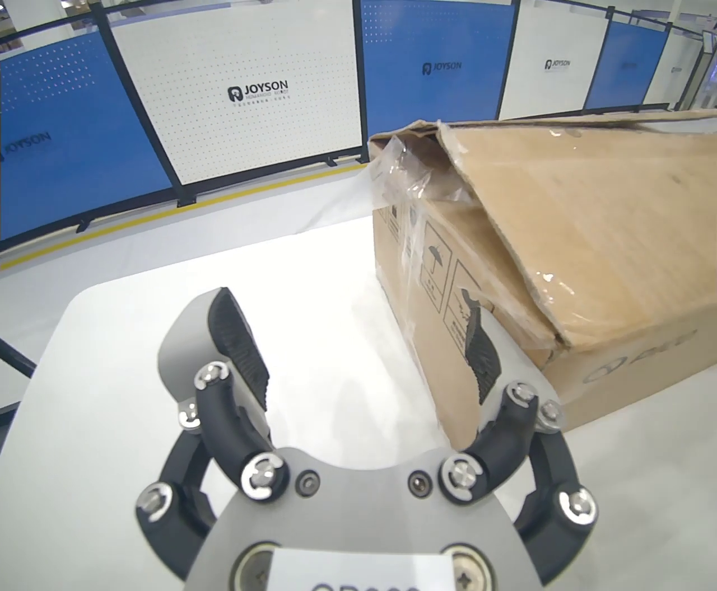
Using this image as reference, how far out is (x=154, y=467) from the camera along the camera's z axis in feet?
0.671

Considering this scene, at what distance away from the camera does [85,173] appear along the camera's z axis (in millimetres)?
1545

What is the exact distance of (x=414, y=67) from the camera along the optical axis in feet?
6.379

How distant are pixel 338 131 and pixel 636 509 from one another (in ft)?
7.743

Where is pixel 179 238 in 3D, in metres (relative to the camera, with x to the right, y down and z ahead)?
(-1.117, -0.346, 1.565)

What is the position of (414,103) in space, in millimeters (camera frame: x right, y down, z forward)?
(389, -1548, 2100)

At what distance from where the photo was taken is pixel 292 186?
1.959 m

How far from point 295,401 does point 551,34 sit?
11.364ft

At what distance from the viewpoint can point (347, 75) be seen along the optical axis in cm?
181.0

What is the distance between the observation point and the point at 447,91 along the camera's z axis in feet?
7.015

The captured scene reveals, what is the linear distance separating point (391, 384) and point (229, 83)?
2127mm

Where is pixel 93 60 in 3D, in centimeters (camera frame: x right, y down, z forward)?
(-147.1, -127.3, 125.9)

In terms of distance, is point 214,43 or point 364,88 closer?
point 214,43

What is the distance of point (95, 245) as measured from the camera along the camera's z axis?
157.6cm

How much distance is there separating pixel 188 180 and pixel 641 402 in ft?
7.775

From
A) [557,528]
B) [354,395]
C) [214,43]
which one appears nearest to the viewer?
[557,528]

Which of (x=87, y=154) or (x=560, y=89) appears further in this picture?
(x=560, y=89)

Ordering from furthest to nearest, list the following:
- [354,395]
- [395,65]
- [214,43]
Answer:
1. [395,65]
2. [214,43]
3. [354,395]

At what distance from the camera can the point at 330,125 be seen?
6.444 feet

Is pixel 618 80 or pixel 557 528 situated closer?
pixel 557 528

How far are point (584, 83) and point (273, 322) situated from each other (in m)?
3.874

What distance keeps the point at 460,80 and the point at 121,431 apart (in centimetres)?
285.6

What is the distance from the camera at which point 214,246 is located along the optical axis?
1.488 meters
